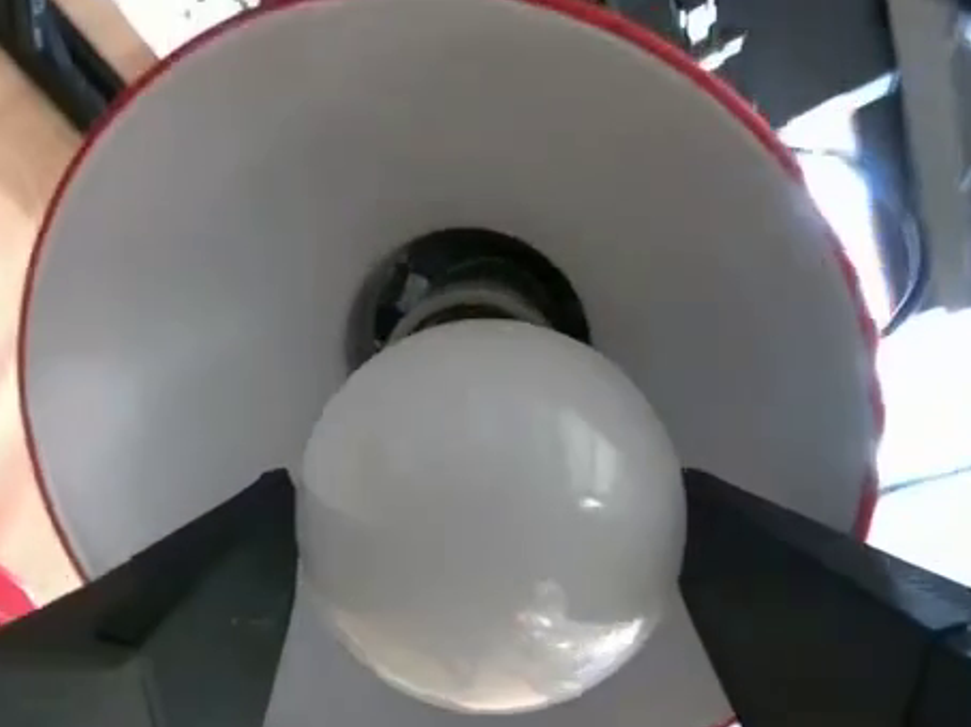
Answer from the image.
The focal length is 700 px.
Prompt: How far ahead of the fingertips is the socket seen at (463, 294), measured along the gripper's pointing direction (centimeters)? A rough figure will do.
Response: About 4 centimeters, forward only.

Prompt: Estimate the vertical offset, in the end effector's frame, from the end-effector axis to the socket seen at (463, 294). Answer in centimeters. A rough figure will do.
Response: The gripper's vertical error to the socket seen at (463, 294), expressed in its own frame, is 2 centimeters up.

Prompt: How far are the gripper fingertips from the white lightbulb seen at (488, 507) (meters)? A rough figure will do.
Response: The fingertips are 0.02 meters from the white lightbulb seen at (488, 507).

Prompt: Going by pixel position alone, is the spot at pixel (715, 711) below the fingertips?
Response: Yes.

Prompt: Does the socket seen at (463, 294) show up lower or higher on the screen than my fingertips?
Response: The socket seen at (463, 294) is higher in the image.

